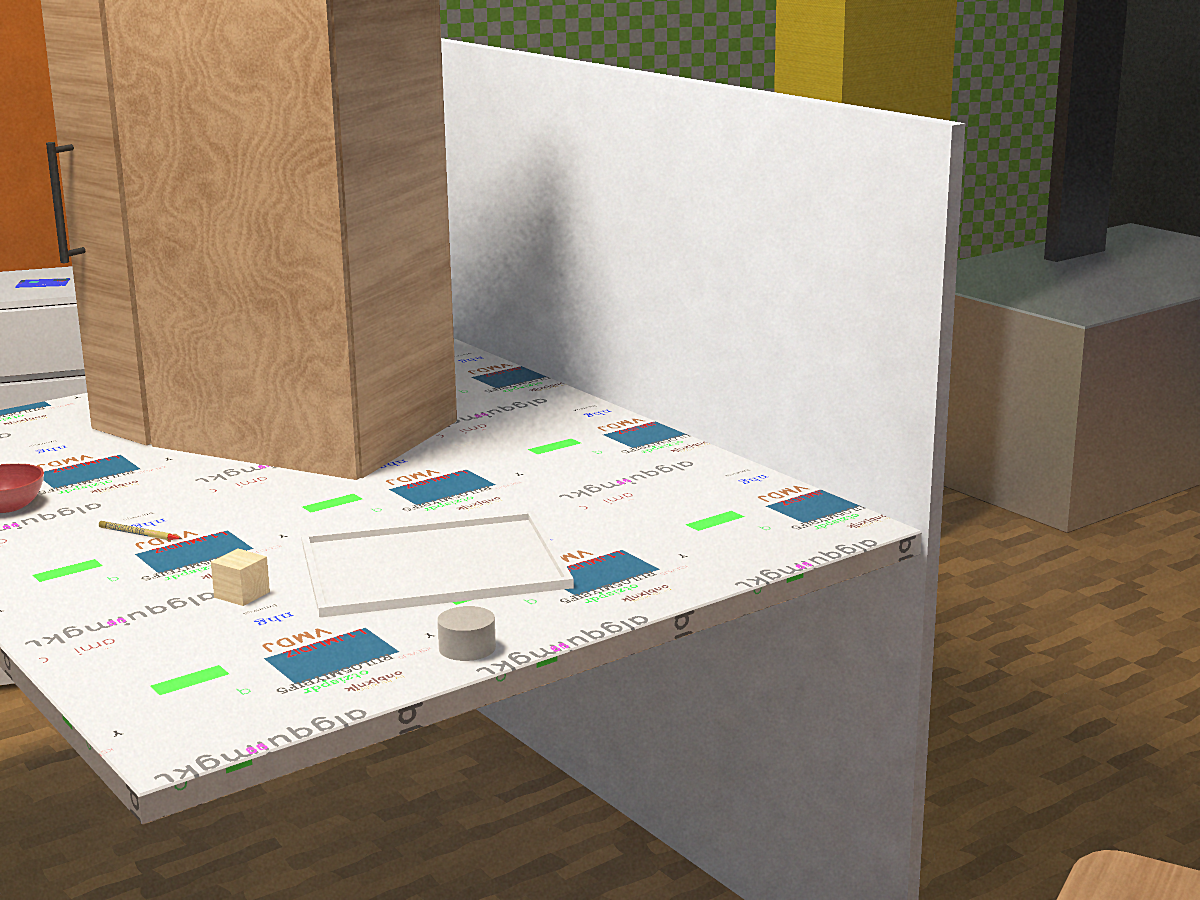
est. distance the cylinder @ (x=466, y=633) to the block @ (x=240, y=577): 0.27 metres.
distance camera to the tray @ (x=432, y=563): 1.86 metres.
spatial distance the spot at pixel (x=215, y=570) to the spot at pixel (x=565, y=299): 0.81 metres.
